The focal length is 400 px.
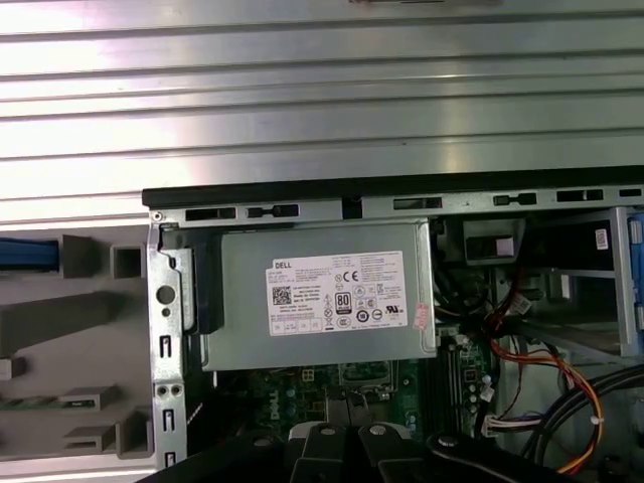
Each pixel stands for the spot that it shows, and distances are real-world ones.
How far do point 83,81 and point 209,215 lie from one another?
27.9 centimetres

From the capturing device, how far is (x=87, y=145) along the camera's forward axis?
14.91 inches

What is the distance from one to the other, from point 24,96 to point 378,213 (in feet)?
1.243

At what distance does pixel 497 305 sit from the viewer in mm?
367

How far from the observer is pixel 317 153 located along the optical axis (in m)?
0.384

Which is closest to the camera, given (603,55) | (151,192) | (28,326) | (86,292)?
(151,192)

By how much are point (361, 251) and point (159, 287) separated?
109 millimetres

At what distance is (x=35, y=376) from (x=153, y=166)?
0.222 metres

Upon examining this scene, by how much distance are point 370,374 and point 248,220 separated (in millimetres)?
211

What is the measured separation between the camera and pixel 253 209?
0.212 m

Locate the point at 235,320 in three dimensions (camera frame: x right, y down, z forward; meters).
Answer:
(-0.048, 0.041, 0.221)

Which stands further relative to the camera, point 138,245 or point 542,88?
point 542,88

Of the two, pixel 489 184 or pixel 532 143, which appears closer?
pixel 489 184

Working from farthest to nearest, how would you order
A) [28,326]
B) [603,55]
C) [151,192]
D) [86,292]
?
[603,55], [86,292], [28,326], [151,192]

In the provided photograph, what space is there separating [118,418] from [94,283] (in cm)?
12.6

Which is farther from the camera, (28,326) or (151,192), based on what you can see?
(28,326)

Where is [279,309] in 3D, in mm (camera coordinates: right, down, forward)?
(-24, 35, 221)

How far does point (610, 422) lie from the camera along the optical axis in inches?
14.57

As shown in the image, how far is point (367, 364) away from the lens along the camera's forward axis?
0.359 metres

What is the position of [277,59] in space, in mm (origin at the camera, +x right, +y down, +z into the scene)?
(-44, -181, 385)

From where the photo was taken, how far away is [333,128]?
1.262 feet

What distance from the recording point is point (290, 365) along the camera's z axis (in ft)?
0.725

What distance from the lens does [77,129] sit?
0.379 meters
